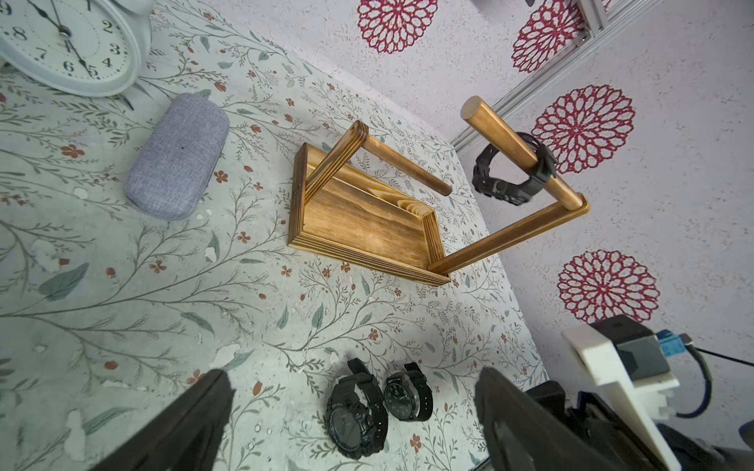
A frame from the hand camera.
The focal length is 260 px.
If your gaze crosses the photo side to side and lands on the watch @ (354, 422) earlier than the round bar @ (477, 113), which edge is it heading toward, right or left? Right
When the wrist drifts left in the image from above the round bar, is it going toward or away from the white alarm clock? Toward
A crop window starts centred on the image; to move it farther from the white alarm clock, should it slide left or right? Right
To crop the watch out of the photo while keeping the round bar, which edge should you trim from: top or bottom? Bottom
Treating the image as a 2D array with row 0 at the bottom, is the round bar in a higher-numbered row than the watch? Yes
